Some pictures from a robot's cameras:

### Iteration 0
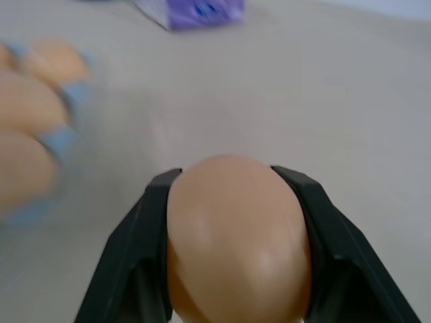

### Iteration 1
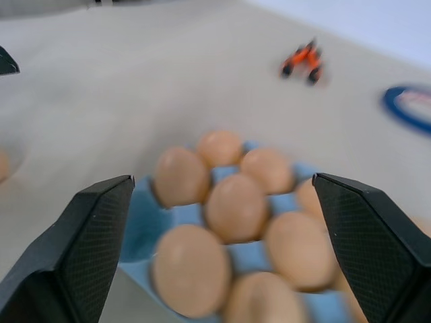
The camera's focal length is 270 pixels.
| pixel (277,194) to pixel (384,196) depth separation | 11cm |
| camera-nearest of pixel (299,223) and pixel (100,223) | pixel (100,223) |
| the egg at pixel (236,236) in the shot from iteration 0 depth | 6cm |
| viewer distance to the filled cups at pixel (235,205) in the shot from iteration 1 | 16cm |
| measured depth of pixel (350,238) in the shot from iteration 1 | 8cm |
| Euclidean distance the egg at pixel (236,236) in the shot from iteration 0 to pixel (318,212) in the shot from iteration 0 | 2cm |
